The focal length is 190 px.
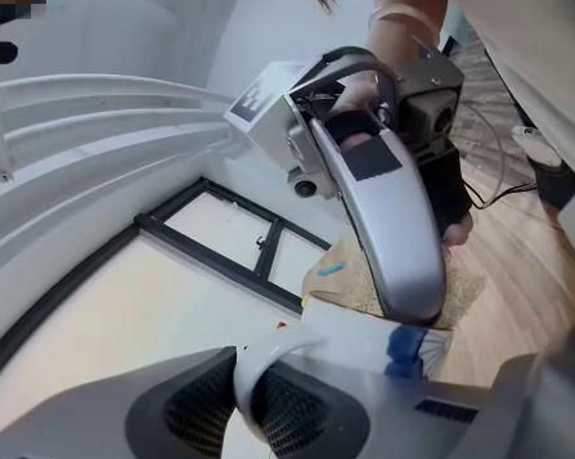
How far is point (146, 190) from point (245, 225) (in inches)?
31.72

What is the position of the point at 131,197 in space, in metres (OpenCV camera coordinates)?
(-0.857, -0.211, 0.879)

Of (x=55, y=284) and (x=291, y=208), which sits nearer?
(x=55, y=284)

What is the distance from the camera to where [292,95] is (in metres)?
0.103

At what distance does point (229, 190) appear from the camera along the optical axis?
1732 mm

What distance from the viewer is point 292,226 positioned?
1.780 meters

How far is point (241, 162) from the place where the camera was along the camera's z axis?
1707 mm

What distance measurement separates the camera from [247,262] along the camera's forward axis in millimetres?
1265

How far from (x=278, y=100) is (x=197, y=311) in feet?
3.254

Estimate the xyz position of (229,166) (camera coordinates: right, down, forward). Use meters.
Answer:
(-0.491, -0.571, 1.659)

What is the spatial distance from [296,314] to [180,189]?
50.84 inches

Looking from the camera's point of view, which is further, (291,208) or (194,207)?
(291,208)

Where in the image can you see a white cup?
[362,340]

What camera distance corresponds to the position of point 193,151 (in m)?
1.495

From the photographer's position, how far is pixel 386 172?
80 mm

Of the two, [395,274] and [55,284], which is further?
[55,284]

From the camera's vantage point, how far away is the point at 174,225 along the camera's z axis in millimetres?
1177

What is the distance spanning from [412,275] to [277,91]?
4.65 inches
